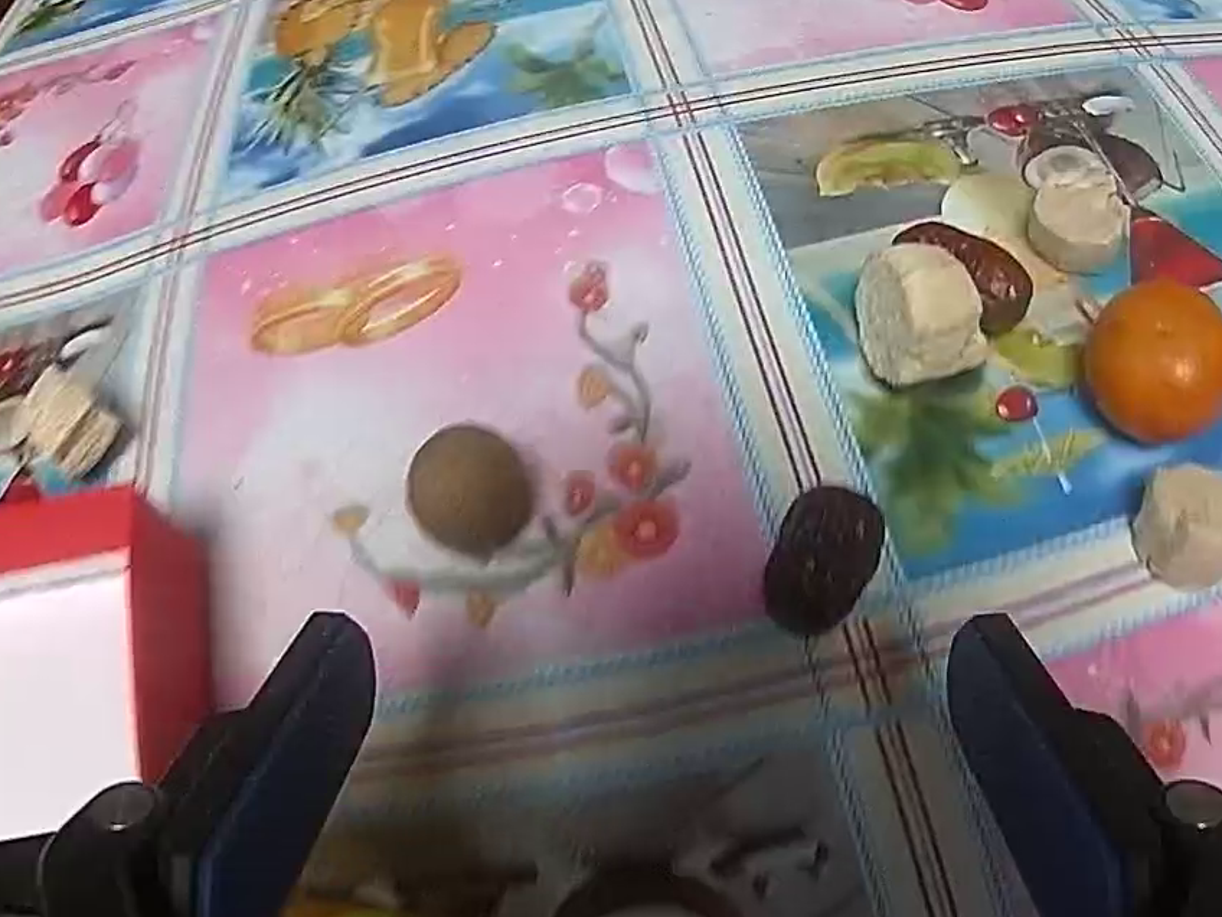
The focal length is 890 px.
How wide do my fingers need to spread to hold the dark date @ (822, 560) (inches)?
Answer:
~0.7 inches
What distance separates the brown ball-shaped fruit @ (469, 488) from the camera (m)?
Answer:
~0.155 meters
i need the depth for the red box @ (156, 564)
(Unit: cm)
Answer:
~14.0 centimeters
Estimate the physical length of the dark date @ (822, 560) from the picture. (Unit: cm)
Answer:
~2.7 centimeters
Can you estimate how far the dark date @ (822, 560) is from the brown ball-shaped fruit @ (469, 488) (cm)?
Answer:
~6.3 centimeters
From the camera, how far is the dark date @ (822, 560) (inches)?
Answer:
~5.7 inches
